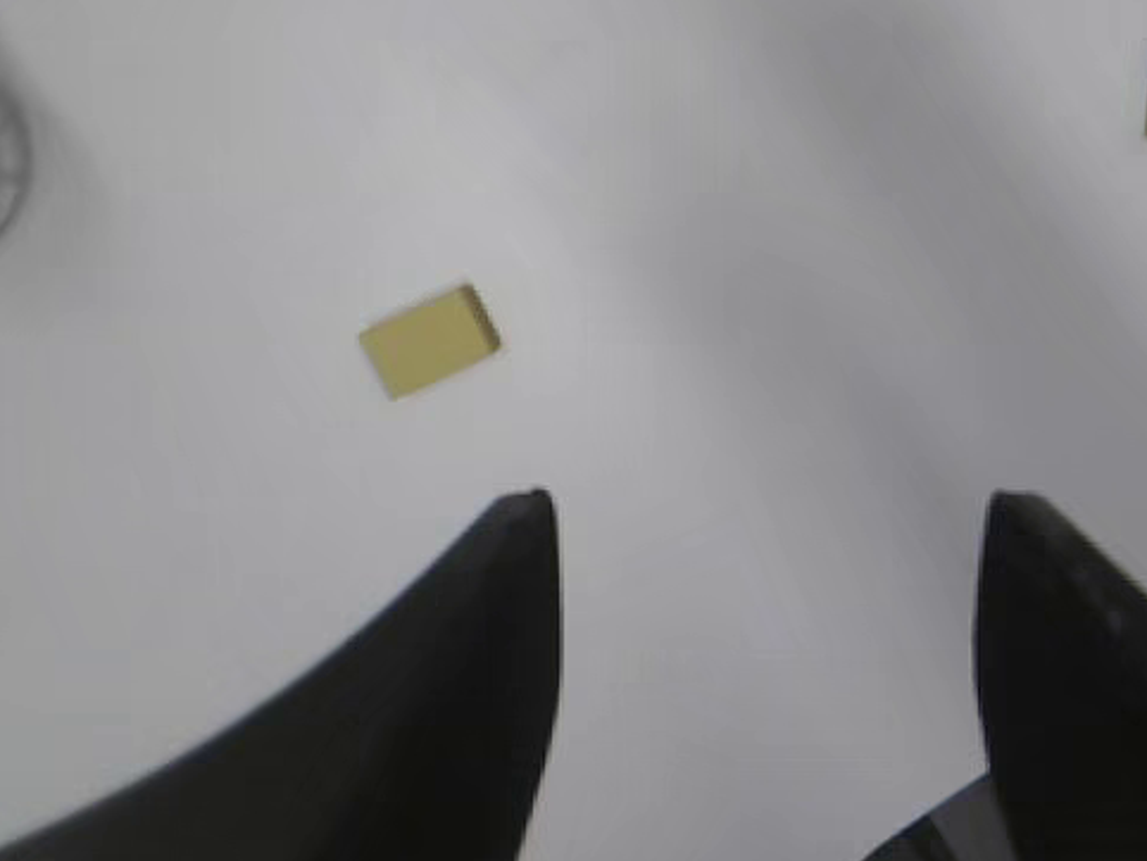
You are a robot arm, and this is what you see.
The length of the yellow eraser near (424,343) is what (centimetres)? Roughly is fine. Roughly 3 cm.
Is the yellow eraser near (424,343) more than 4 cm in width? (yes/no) No.
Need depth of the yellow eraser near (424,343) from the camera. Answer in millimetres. Roughly 329 mm.
